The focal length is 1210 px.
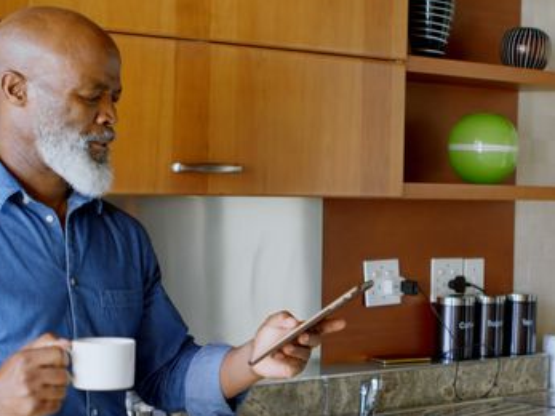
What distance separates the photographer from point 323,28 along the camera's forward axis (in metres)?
2.79

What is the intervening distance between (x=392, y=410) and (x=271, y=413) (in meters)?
0.38

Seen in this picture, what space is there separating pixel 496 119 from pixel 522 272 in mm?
659

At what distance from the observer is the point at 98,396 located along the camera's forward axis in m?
1.87

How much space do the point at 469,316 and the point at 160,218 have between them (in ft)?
3.34

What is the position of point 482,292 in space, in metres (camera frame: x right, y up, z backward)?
(0.62, -0.25, -3.62)

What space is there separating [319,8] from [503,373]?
1.28 meters

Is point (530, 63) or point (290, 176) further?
point (530, 63)

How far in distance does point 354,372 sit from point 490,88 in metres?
1.02

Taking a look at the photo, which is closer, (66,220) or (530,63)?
(66,220)

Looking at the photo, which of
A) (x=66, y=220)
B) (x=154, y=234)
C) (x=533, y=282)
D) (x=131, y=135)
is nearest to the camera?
(x=66, y=220)

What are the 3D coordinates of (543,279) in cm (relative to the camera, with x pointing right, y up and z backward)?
(85, -23, -383)

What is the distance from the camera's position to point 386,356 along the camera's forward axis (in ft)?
11.2

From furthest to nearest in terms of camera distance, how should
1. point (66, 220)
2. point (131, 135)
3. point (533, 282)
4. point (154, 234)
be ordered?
point (533, 282) > point (154, 234) > point (131, 135) > point (66, 220)

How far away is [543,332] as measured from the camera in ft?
12.6

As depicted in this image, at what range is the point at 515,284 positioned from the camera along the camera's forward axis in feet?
12.3

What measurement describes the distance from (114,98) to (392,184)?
118 cm

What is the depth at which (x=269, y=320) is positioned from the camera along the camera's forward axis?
198 cm

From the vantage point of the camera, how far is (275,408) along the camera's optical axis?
2.99 metres

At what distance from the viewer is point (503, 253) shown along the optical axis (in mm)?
3711

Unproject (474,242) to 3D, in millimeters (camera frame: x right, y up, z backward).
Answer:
(598, -104, -3644)

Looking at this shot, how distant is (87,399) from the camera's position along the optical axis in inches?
72.8

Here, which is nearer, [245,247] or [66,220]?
[66,220]
